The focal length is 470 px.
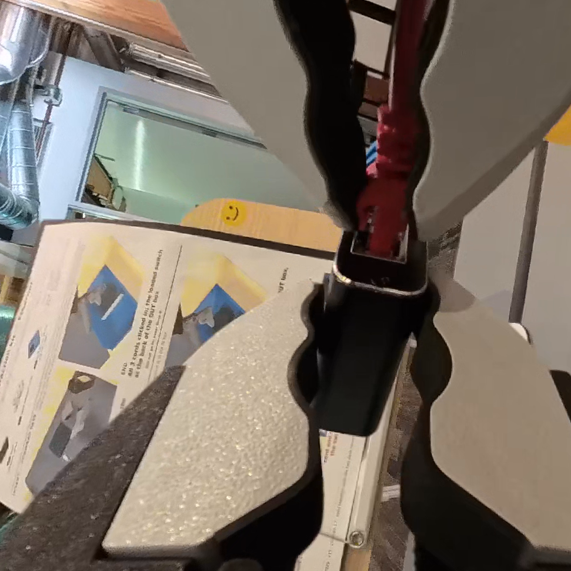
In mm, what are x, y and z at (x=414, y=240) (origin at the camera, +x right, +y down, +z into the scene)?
(31, -10, 107)

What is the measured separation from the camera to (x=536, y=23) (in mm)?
58

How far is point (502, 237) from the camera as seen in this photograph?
514 millimetres

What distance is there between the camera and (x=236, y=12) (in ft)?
0.244

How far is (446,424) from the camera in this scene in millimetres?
76

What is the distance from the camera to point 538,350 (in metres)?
0.398

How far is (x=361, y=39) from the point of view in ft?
16.050

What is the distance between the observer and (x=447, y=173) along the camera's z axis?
80mm

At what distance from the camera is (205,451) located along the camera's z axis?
0.078 metres

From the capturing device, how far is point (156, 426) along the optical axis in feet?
0.274
